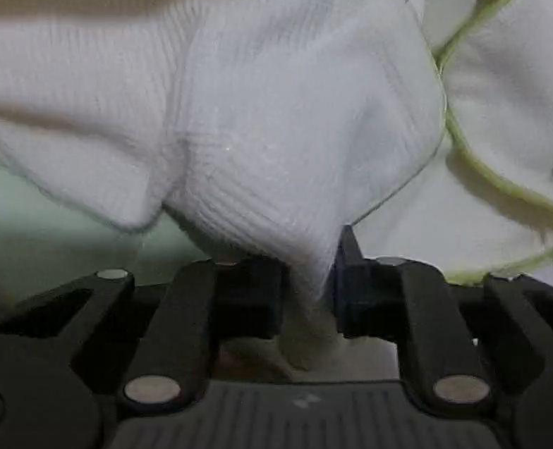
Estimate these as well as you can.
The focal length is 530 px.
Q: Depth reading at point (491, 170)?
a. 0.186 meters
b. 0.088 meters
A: a
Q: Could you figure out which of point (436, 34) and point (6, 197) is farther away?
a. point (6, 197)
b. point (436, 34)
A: b
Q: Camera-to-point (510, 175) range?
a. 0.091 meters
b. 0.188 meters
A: b
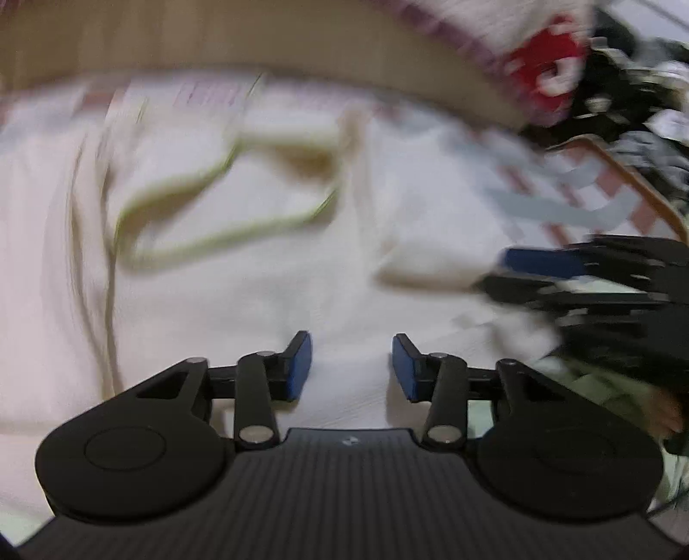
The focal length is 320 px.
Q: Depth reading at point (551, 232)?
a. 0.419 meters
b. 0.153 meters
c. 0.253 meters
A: a
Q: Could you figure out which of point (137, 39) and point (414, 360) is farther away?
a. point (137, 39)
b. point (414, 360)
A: a
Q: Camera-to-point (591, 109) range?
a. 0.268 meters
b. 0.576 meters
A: b
